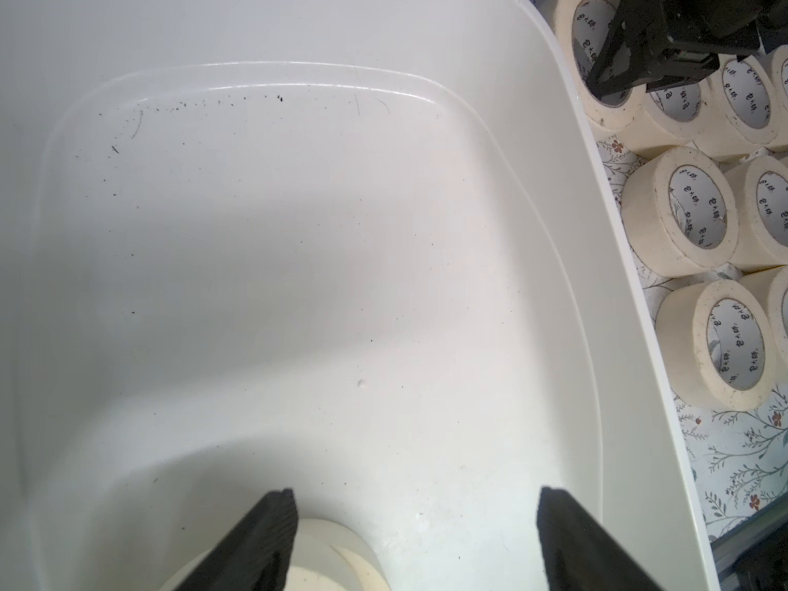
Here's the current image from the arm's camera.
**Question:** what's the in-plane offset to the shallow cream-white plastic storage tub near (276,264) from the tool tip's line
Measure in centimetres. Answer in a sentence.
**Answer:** Translate 9.1 cm to the left and 0.8 cm up.

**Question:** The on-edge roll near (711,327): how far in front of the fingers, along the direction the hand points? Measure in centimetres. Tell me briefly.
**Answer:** 22.6 cm from the fingertips.

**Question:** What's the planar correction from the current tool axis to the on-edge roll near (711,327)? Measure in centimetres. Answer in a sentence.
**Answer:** To line the gripper up with the on-edge roll near (711,327) in its own frame, it should move 28.4 cm to the right and 7.5 cm down.

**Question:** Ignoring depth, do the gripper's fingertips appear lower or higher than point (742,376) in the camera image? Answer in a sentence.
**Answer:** In the camera image, the gripper's fingertips appear lower than point (742,376).

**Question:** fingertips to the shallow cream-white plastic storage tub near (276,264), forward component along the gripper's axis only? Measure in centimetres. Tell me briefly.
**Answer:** 16.1 cm along the approach axis.

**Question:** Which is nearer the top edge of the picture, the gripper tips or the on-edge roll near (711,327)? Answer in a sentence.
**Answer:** The on-edge roll near (711,327) is nearer the top of the picture than the gripper tips.

